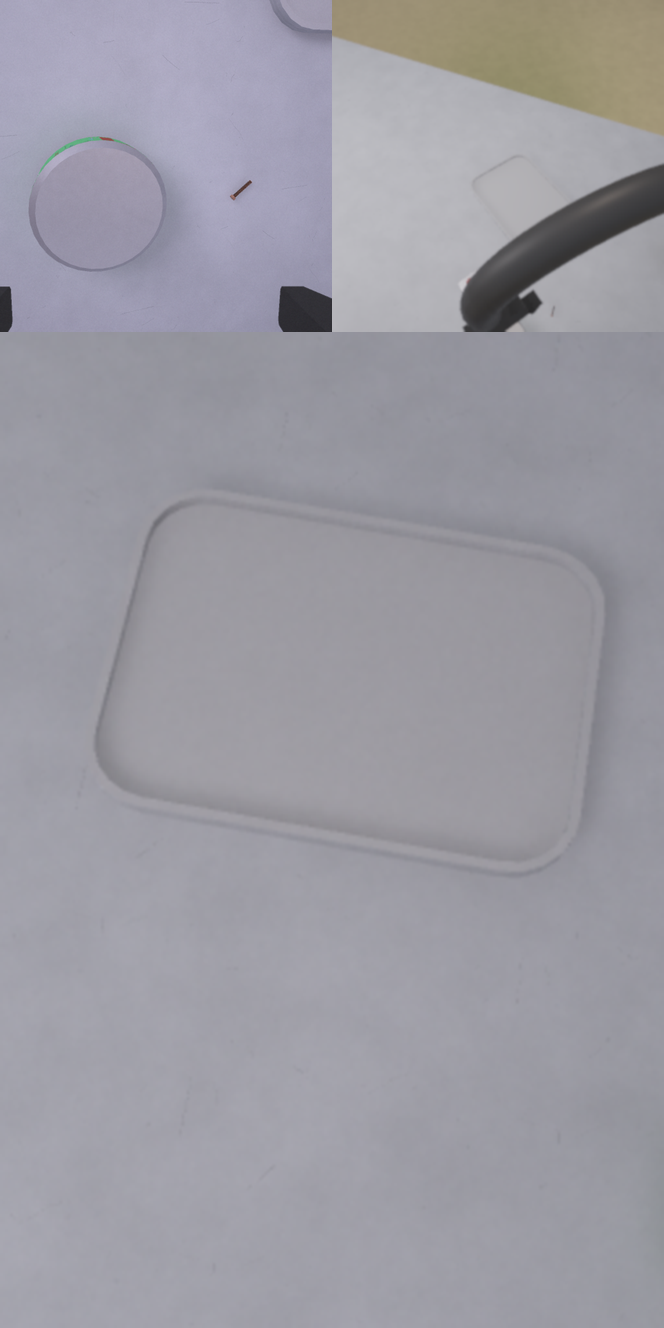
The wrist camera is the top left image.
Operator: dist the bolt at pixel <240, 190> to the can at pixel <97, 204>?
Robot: approximately 12 cm
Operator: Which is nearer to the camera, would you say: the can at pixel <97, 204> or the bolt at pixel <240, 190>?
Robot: the can
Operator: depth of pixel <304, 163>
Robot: approximately 27 cm
